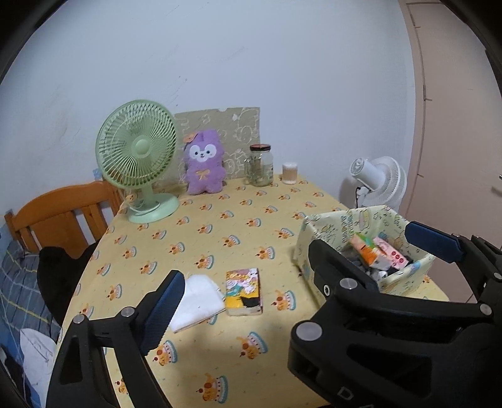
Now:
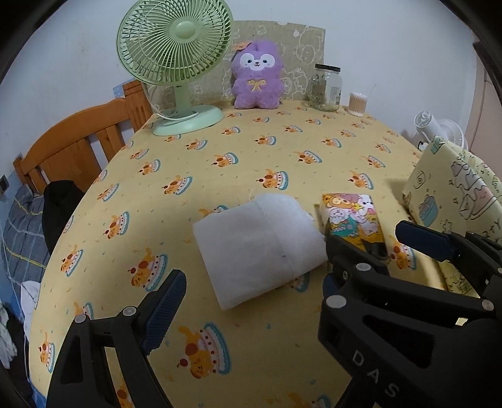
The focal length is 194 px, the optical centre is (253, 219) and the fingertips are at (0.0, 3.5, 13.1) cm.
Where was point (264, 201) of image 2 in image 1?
[190, 280]
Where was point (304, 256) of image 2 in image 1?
[208, 307]
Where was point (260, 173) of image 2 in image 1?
[197, 258]
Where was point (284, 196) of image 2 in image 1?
[201, 276]
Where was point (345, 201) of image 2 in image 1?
[238, 275]
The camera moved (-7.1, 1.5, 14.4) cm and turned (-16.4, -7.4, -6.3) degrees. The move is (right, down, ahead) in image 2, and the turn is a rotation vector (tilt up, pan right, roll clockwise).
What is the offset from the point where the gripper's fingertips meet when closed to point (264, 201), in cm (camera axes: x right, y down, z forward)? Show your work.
Same point in image 1: (190, 280)
Lens distortion: too large to triangulate
Depth ≈ 15.2 cm
Right of the camera = (x - centre x) × depth / focal length = (264 - 253) × 15.2 / 194 = 0.9 cm
Down from the camera = (y - centre y) × depth / focal length = (201 - 219) × 15.2 / 194 = -1.4 cm
From the fingertips = (right, down, depth) - fingertips = (0.9, -1.4, 15.2) - (0.0, 3.5, 13.1) = (0.9, -4.9, 2.1) cm
Between the fingers? no
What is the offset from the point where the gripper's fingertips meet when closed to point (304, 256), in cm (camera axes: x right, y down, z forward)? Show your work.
Same point in image 1: (208, 307)
Lens distortion: too large to triangulate
Depth ≈ 13.0 cm
Right of the camera ≈ 3.6 cm
Down from the camera ≈ 2.6 cm
From the fingertips = (right, down, depth) - fingertips = (3.6, 2.6, 13.0) - (0.0, 3.5, 13.1) = (3.6, -0.9, -0.1) cm
Between the fingers? maybe
